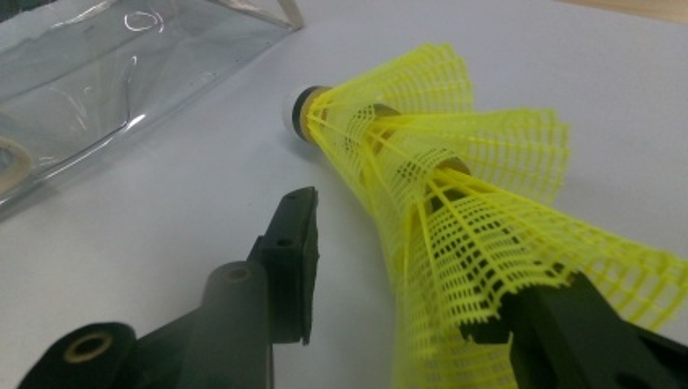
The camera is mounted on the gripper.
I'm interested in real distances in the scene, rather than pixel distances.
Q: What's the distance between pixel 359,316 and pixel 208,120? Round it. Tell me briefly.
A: Close to 5 inches.
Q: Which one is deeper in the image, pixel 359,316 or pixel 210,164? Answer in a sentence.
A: Pixel 210,164 is farther.
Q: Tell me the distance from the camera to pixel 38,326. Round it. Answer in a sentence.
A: The depth is 5 inches.
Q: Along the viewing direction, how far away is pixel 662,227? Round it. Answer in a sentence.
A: Pixel 662,227 sits about 5 inches away.
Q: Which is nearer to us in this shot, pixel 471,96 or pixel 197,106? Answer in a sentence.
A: It's pixel 471,96.
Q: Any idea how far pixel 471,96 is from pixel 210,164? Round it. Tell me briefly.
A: Straight line: 5 inches.
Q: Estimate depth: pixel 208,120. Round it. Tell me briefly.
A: 8 inches, roughly.
